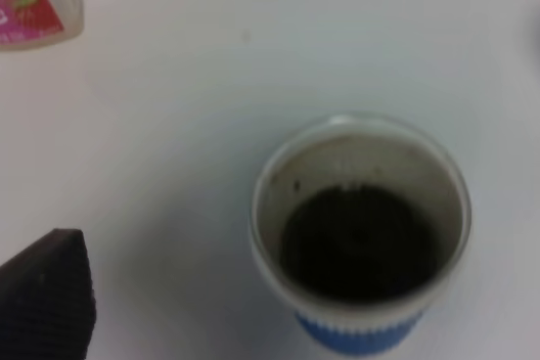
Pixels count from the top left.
Please report the distance between the lens and the bottle located at (36, 9).
A. 690 millimeters B. 176 millimeters C. 1367 millimeters D. 348 millimeters
Answer:
D
what is distance of the cup located at (381, 137) to the camera
A. 251 millimeters B. 953 millimeters C. 489 millimeters
Answer:
A
The cup located at (381, 137) sideways from the fingers: how far?
A. 27 millimeters to the left B. 27 millimeters to the right
Answer:
B
Tell me the sideways offset of the bottle located at (36, 9) relative to the end effector.
A. 152 millimeters to the right B. 152 millimeters to the left
Answer:
B
